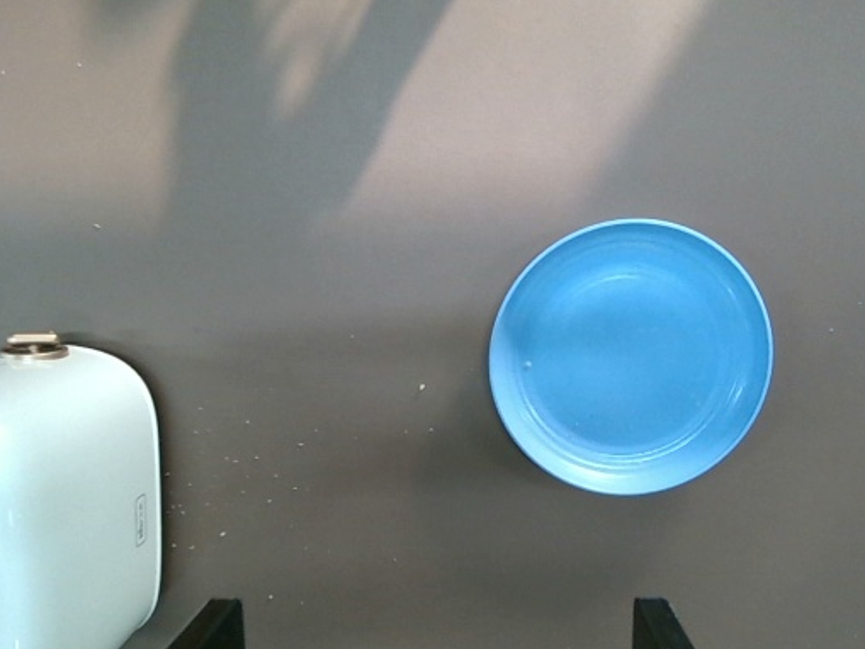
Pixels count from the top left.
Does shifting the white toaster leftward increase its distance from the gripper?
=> yes
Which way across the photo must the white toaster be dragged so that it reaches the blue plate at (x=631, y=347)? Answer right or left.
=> right
